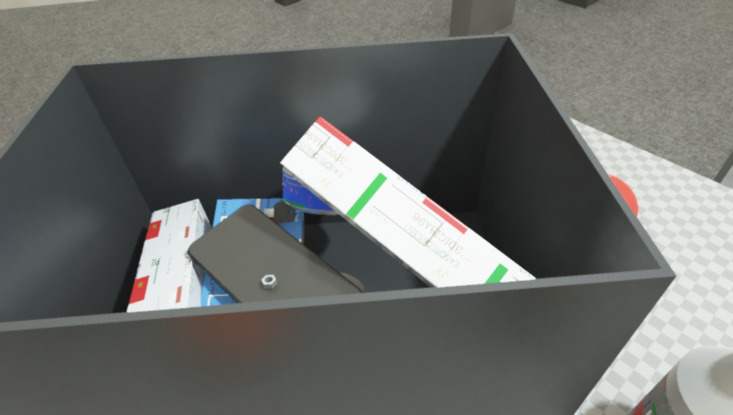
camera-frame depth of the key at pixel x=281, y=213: Looks like 41.6 cm.
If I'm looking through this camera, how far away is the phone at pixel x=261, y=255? The phone at pixel x=261, y=255 sits about 37.2 cm away.
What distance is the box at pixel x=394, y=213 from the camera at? It's roughly 31.4 cm from the lens.
